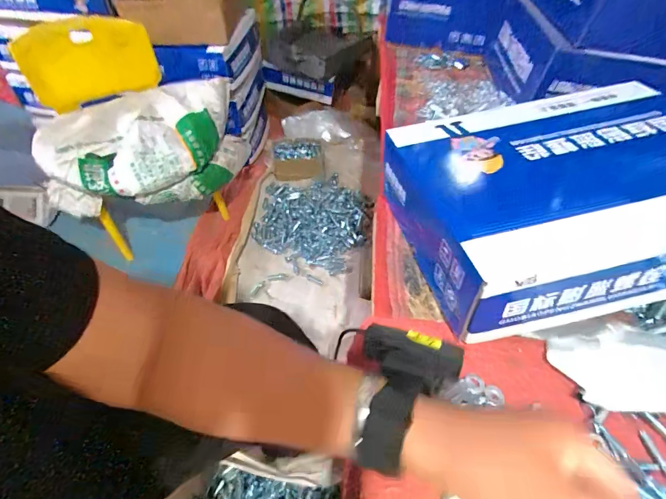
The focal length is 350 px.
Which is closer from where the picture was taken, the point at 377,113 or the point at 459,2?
the point at 459,2

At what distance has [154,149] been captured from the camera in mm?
834

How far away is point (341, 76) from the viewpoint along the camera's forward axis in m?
1.34

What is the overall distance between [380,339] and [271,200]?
1001 mm

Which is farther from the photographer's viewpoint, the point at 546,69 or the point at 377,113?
the point at 377,113

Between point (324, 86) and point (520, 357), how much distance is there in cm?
125.3

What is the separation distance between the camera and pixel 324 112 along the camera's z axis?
1.40 meters

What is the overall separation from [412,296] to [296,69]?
1.19 m

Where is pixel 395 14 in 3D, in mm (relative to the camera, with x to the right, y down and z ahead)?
(181, -683, 1033)

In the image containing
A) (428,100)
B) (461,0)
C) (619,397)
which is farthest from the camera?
(461,0)

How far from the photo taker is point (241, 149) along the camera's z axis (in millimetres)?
954

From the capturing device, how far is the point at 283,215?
44.00 inches

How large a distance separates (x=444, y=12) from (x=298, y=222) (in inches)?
27.76

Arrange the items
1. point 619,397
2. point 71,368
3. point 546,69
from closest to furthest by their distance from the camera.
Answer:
point 71,368, point 619,397, point 546,69

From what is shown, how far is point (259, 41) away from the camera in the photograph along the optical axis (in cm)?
128.5

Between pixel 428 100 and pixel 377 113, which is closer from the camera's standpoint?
pixel 428 100

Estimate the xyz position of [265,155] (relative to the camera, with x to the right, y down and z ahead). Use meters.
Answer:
(-0.241, -0.337, 1.275)

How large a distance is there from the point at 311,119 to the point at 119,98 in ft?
2.24

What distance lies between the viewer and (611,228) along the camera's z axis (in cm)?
36.4

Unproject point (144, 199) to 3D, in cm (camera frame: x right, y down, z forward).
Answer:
(-44.1, -11.7, 83.2)

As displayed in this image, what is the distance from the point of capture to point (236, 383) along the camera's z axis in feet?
0.85

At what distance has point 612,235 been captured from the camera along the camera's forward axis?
0.36 meters

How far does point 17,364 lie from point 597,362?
561 mm
